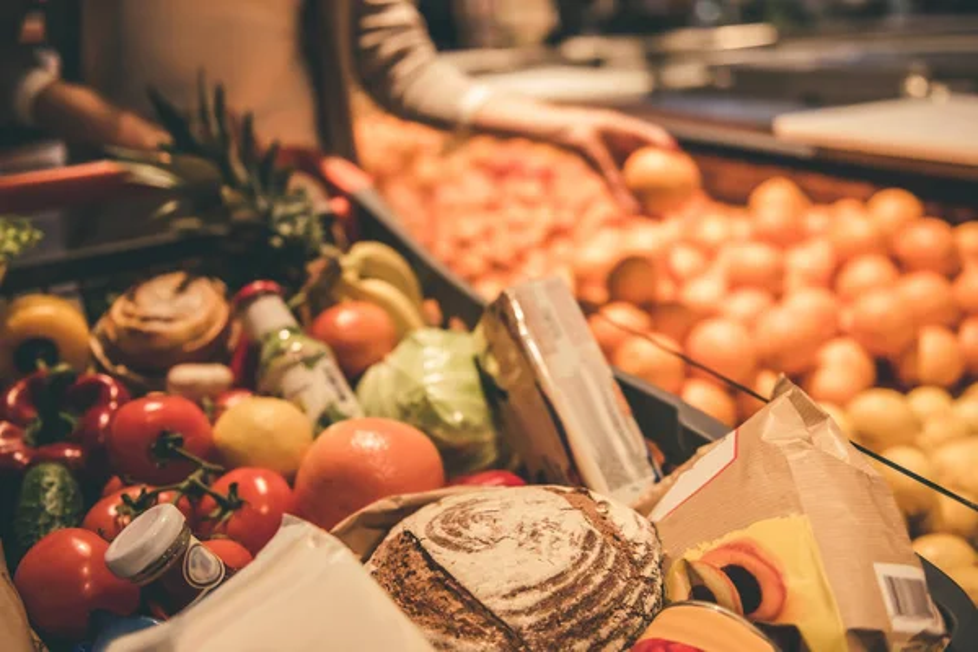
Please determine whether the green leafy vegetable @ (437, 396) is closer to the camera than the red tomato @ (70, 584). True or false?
false

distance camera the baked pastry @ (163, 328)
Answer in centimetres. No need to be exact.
85 cm

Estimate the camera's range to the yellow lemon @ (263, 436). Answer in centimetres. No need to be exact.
76 cm

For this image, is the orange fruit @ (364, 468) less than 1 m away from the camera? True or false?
true

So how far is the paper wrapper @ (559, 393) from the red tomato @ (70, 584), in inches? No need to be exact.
13 in

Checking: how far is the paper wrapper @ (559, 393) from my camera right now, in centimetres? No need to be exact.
74 cm

